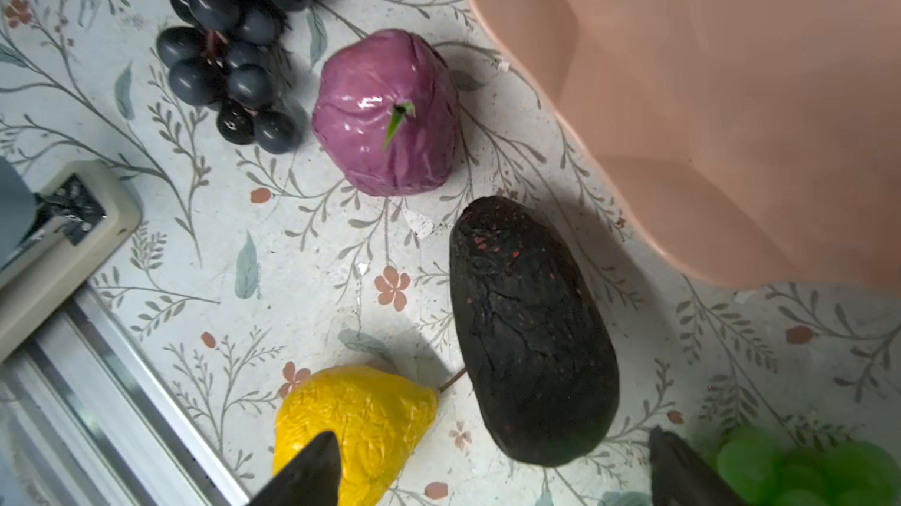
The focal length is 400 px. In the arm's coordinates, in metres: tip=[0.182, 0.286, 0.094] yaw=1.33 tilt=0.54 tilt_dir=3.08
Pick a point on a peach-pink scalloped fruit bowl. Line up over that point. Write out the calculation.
Peach-pink scalloped fruit bowl: at (565, 67)
Going straight down, the gripper lands at: (504, 405)
Error right in the image ~ 0.020 m
Error up in the image ~ 0.102 m
Image right, in the arm's axes = (cos(yaw), sin(yaw)) = (cos(1.33), sin(1.33)) = (0.238, 0.971)
Image up, in the arm's axes = (-sin(yaw), cos(yaw)) = (-0.971, 0.238)
Move = error right * image right + error up * image up = 0.020 * (0.238, 0.971) + 0.102 * (-0.971, 0.238) = (-0.094, 0.044) m
New position = tip + move = (0.182, 0.286) + (-0.094, 0.044) = (0.088, 0.330) m
Length of the move = sqrt((-0.094)**2 + 0.044**2) = 0.104 m
Lined up already (within 0.02 m)? 0.104 >= 0.02, so no
